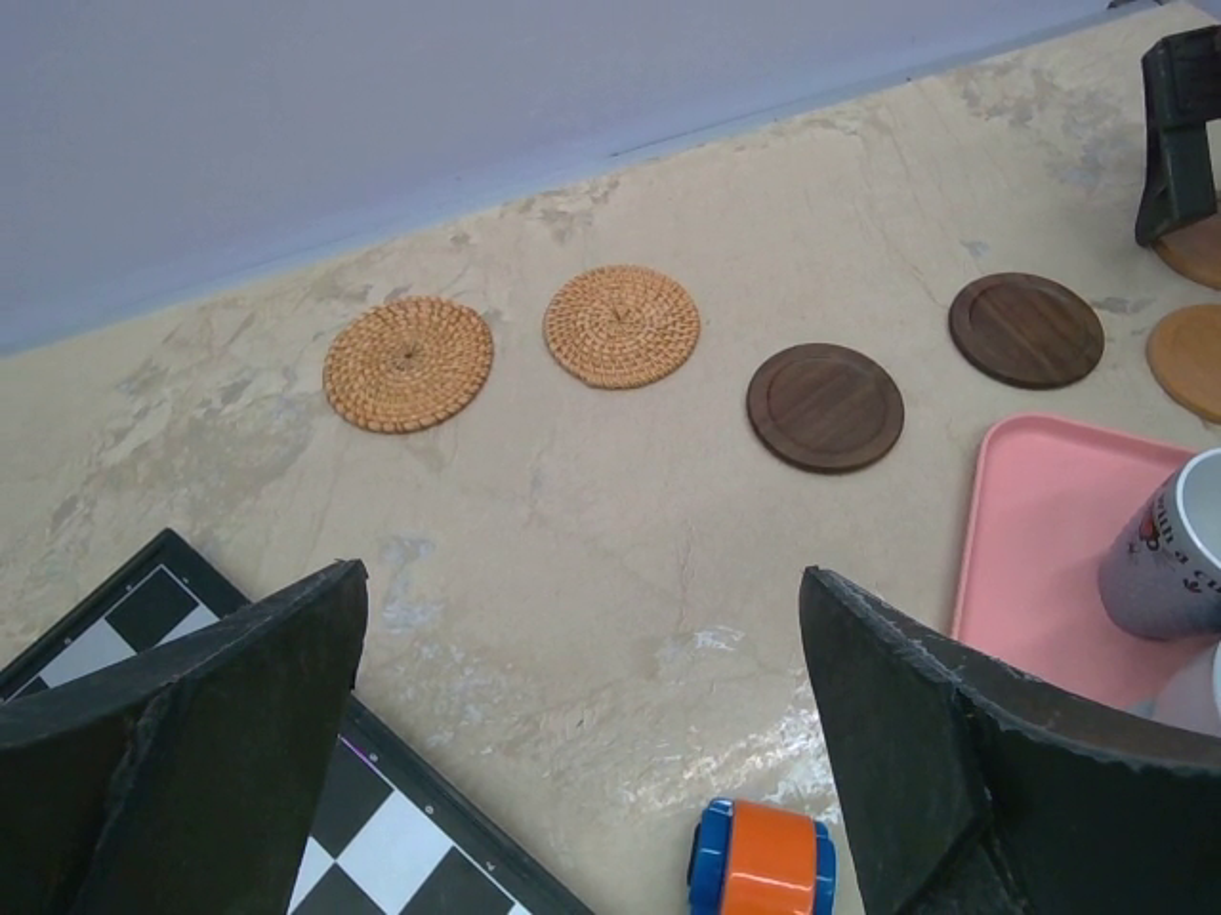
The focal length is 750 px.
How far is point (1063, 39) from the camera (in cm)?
61.8
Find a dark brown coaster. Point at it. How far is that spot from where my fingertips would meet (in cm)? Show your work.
Where the fingertips would meet: pixel (581, 586), depth: about 14.8 cm
Dark brown coaster: pixel (825, 408), depth: about 43.1 cm
Ahead = object depth - fingertip depth = 43.1 - 14.8 = 28.3 cm
Right of the fingertips: about 12.5 cm
Down from the fingertips: about -5.6 cm
Total distance = sqrt(ahead^2 + right^2 + down^2) = sqrt(28.3^2 + 12.5^2 + (-5.6)^2) = 31.4 cm
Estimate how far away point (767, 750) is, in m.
0.343
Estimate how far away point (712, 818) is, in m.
0.304
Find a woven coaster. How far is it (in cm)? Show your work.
Location: (409, 363)
Opposite edges: (325, 365), (489, 365)
Size in pixels = 489 - 325 = 164 px
Actual size: about 10.6 cm
Distance = focal length * actual size / size in pixels = 750 * 10.6 / 164 = 48.5 cm
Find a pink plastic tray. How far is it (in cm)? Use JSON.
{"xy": [1061, 485], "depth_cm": 40.3}
